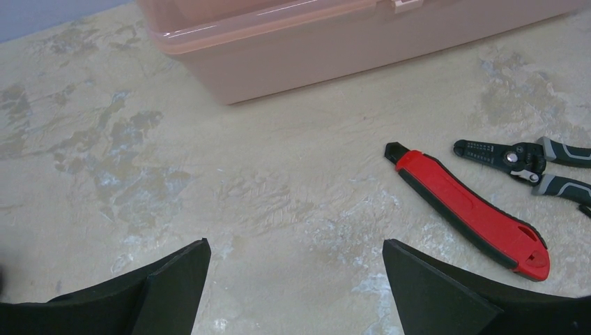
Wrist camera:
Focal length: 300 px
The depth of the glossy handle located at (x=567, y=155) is 0.27 m.
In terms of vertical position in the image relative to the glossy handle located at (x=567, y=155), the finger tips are further down.
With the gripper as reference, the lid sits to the left.
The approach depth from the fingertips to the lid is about 0.15 m.
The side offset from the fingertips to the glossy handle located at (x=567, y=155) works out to 0.24 m right.
